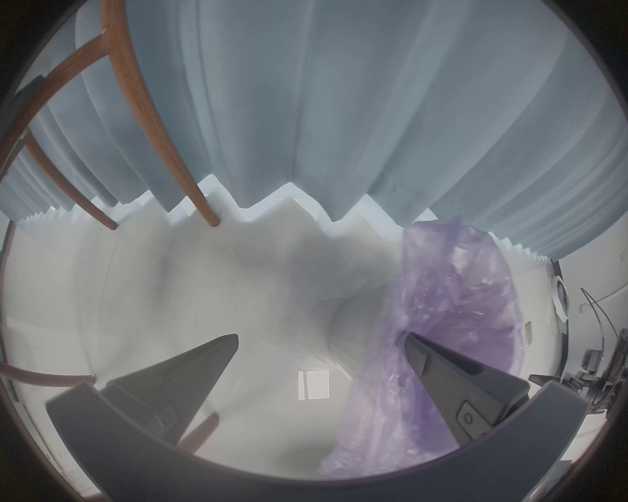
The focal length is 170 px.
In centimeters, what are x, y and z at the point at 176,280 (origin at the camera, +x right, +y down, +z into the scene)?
(-29.7, 6.3, 29.7)

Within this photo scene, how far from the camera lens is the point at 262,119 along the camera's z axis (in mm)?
212

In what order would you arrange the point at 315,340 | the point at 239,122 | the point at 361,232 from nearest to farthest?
1. the point at 239,122
2. the point at 315,340
3. the point at 361,232

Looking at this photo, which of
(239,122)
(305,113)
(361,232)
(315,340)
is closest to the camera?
(239,122)

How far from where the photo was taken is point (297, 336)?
1.000ft

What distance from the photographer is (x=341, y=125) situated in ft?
0.702

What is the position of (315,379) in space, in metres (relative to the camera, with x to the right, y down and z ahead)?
(0.002, 0.248, 0.277)

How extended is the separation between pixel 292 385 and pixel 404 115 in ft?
1.662

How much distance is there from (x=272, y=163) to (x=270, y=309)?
29.1 cm

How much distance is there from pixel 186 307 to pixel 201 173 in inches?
12.47

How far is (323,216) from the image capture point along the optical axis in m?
0.418

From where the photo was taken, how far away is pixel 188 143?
260 mm

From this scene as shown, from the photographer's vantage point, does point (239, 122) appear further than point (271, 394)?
No

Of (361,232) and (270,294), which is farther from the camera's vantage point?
(361,232)

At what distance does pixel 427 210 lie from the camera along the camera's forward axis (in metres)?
0.460

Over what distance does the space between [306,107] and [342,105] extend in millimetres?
75

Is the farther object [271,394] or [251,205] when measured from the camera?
[251,205]

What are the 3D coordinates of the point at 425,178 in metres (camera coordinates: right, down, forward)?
(0.217, -0.142, 0.281)

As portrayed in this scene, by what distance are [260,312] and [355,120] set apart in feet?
1.179

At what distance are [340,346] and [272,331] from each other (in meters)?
0.137

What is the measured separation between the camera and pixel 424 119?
0.211 meters

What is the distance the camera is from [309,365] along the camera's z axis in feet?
0.939

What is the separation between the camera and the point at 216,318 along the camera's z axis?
28.9 centimetres
